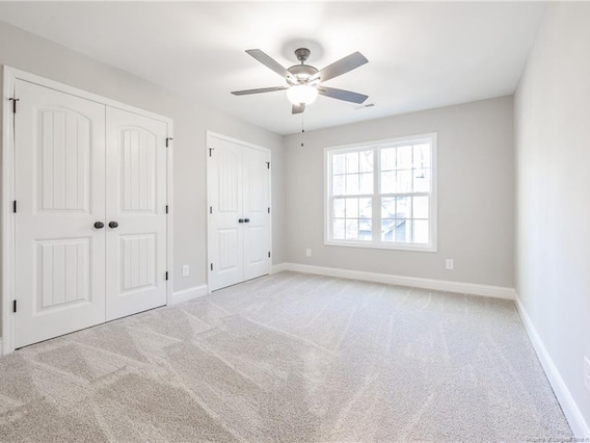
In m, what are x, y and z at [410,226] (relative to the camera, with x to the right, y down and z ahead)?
(1.71, 0.07, 4.11)

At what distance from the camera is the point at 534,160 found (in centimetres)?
224

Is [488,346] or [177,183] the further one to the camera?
[177,183]

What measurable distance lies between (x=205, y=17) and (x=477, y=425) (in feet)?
10.00

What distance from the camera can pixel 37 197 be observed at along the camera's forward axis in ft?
7.80

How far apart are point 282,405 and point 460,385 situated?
110cm

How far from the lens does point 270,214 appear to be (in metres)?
4.94

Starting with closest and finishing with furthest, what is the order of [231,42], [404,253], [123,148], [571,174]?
[571,174] → [231,42] → [123,148] → [404,253]

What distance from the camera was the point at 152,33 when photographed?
2.30 meters

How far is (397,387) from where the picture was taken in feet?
5.60

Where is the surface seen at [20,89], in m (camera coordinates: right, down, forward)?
(-2.13, -1.02, 2.27)

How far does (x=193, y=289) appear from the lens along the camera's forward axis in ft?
11.9

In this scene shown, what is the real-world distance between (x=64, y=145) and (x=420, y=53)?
3.22 metres

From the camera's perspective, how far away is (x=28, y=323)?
2324 millimetres

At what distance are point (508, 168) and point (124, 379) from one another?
4.33 m

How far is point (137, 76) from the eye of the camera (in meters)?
3.03

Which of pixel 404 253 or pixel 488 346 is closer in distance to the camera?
pixel 488 346

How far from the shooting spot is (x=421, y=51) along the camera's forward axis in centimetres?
246

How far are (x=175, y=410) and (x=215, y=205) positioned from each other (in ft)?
8.96

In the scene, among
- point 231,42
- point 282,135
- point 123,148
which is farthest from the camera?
point 282,135

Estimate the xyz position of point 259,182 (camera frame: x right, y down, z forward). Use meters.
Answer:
(-0.59, -0.64, 4.69)

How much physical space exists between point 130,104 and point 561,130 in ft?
11.8

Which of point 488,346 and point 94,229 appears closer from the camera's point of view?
point 488,346
